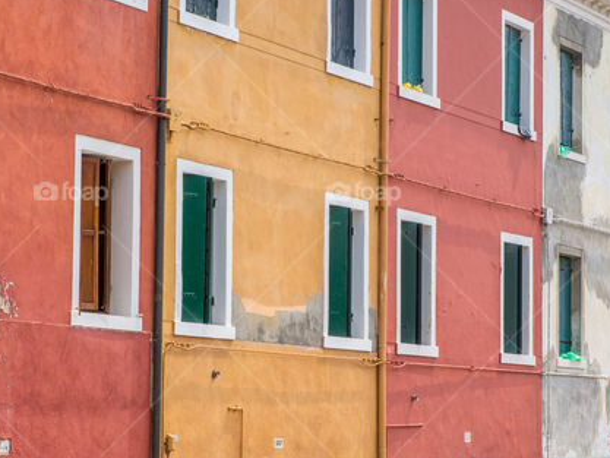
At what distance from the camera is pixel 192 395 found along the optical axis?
55.3 feet

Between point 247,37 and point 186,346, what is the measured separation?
334 centimetres

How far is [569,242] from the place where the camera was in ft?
81.9

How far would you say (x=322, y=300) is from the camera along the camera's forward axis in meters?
19.2

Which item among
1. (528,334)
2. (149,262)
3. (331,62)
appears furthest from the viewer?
(528,334)

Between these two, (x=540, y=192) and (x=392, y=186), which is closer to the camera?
(x=392, y=186)

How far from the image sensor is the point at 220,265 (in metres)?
17.5

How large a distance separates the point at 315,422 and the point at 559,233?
23.2 feet

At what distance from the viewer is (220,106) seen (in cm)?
1742

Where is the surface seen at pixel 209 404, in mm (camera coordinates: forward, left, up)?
(17101, 924, -1707)

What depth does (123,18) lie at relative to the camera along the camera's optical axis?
16135 millimetres

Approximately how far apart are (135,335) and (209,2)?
11.9 ft

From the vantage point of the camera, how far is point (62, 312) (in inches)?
599

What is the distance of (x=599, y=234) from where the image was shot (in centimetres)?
2593

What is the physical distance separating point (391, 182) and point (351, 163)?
0.91m

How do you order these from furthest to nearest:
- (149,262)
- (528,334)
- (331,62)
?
1. (528,334)
2. (331,62)
3. (149,262)

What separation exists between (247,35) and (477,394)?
6.57 m

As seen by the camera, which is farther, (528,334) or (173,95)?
(528,334)

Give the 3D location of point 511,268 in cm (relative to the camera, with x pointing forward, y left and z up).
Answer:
(2350, -277, -53)

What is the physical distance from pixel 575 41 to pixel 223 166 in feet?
31.1

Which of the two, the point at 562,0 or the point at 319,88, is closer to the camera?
the point at 319,88

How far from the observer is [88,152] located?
15776 millimetres

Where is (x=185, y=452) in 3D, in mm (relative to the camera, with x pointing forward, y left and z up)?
(16730, 1140, -2129)
